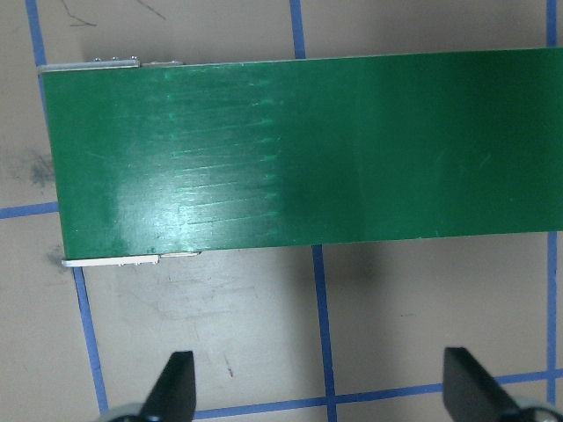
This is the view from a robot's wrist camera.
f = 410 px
Query: Compared with the surface at column 340, row 36, is the surface at column 454, row 392 farther from the camera?
1. Yes
2. No
Result: 2.
Query: Give the range difference of the surface at column 498, row 281 relative to the surface at column 493, row 61.
1. 0.092 m
2. 0.044 m
Result: 1.
Query: Let me know the depth of the surface at column 498, row 359.
1. 0.617 m
2. 0.436 m
Result: 2.
Query: how about the surface at column 391, row 383, is it farther than 0.23 m from the camera
1. Yes
2. No
Result: 1.
Query: Using depth, how far is the surface at column 302, row 360 from the surface at column 498, row 359?
1. 0.344 m
2. 0.129 m
3. 0.211 m
4. 0.562 m
Result: 3.
Query: Roughly how far is the surface at column 454, row 392 from the surface at column 340, row 36 in the actual scene?
1. 0.337 m
2. 0.669 m
Result: 1.
